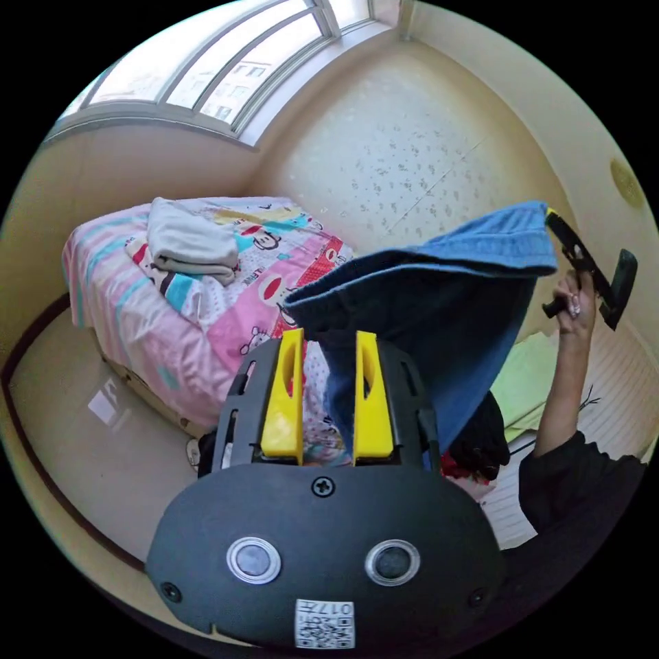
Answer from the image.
[INFO] pixel (189, 223) observed depth: 0.364 m.
[INFO] pixel (412, 200) rearward offset from pixel (214, 344): 0.900 m.
[INFO] pixel (322, 202) camera distance: 1.317 m.
[INFO] 3D dist pixel (189, 223) to pixel (176, 344): 0.336 m.
[INFO] pixel (176, 344) z-depth: 0.262 m.
[INFO] pixel (383, 432) depth estimate: 0.067 m.
